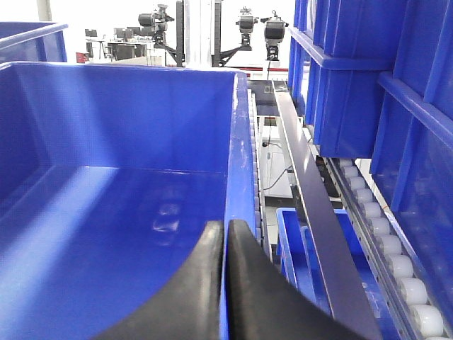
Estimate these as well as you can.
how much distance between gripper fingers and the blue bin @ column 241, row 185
The blue bin @ column 241, row 185 lies roughly 5 in from the fingertips.

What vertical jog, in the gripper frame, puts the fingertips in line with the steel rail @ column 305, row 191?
In the end effector's frame, the vertical correction needed to align with the steel rail @ column 305, row 191 is 6 in down.

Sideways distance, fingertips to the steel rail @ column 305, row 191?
The arm's lateral step to align the jaws with the steel rail @ column 305, row 191 is 4 in right.

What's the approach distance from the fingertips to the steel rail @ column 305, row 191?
Along the tool axis, the steel rail @ column 305, row 191 sits beyond the tool tip by 13 in.

